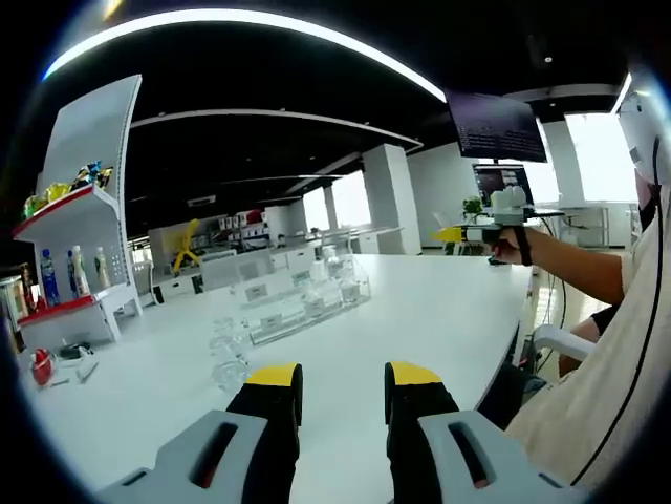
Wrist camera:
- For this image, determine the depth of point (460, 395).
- approximately 0.196 m
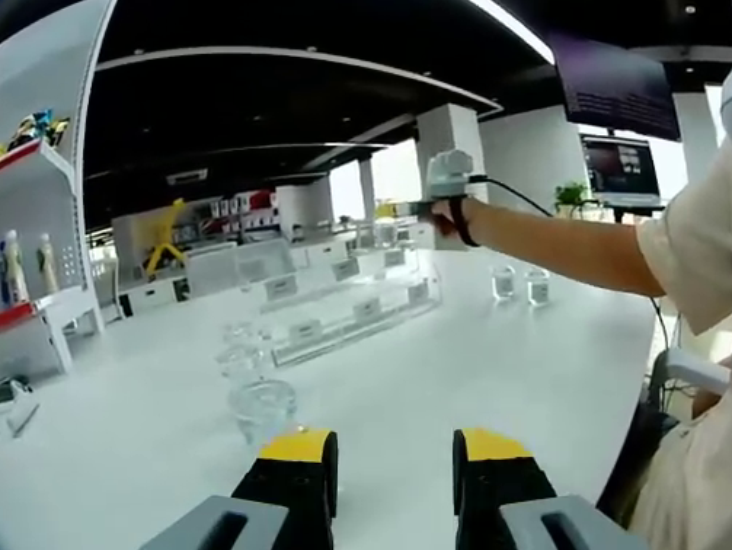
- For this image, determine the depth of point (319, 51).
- approximately 2.482 m
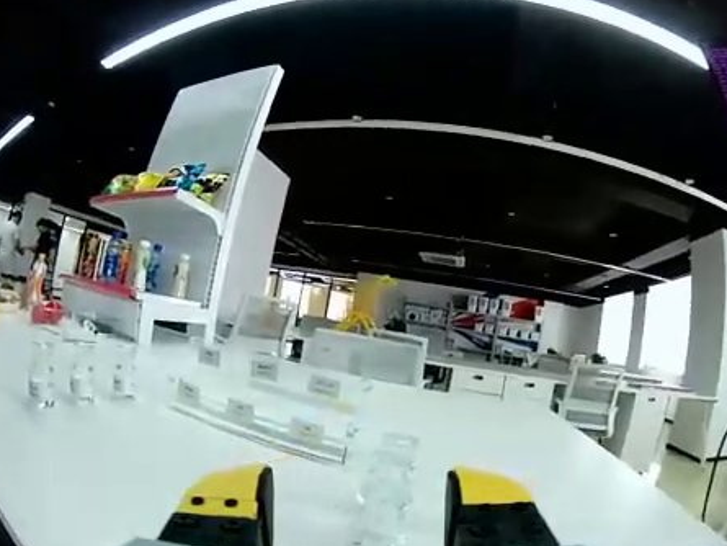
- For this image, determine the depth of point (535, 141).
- approximately 2.555 m
